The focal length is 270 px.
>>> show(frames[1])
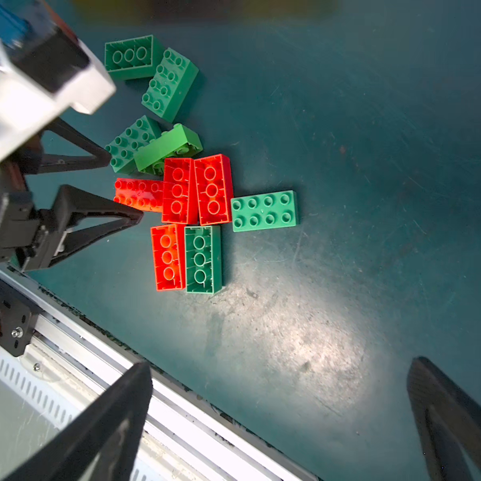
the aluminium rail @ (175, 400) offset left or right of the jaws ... 10.1 cm left
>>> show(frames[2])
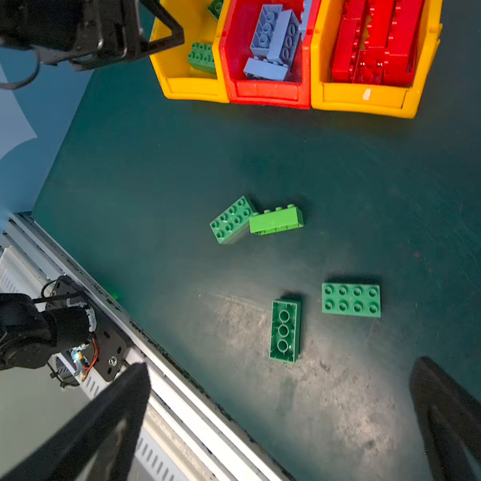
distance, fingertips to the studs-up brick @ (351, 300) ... 23.1 cm
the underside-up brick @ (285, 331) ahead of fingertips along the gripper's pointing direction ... 17.8 cm
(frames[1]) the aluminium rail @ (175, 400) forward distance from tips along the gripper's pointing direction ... 12.6 cm
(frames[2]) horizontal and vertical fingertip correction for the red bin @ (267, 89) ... 0.2 cm right and 7.6 cm up
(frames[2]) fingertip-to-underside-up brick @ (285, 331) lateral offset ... 2.3 cm right
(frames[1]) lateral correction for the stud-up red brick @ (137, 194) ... 14.1 cm left
